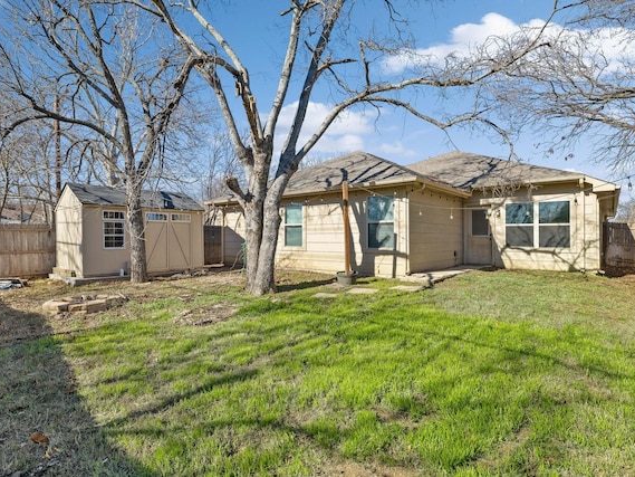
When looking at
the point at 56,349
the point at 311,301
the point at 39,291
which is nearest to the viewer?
the point at 56,349

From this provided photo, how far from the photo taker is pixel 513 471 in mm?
2002

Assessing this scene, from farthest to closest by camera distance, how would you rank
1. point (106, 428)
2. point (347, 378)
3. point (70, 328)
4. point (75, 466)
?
point (70, 328), point (347, 378), point (106, 428), point (75, 466)

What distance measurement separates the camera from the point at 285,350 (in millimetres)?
3939

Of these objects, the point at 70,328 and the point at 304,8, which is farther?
the point at 304,8

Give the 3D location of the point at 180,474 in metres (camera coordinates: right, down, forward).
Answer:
(-0.74, 1.26, 1.95)

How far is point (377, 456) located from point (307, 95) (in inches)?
284

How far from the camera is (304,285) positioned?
832 cm

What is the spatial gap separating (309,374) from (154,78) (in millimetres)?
7827

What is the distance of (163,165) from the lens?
657 centimetres

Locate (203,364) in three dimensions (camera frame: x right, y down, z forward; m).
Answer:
(-1.11, 1.22, 3.54)

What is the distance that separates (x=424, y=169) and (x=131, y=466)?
13674 mm

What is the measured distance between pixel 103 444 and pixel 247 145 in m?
6.88

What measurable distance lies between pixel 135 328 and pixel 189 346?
1277 millimetres

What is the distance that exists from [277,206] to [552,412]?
5615 mm

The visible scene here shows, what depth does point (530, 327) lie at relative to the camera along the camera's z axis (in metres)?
4.76

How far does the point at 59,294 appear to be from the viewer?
7849 mm

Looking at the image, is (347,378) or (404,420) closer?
(404,420)

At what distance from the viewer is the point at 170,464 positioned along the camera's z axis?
6.66ft

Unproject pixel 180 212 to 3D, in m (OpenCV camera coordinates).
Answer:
(-4.53, -0.85, 11.98)

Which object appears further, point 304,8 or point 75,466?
point 304,8

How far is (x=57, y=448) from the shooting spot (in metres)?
2.19

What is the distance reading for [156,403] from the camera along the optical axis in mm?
2752
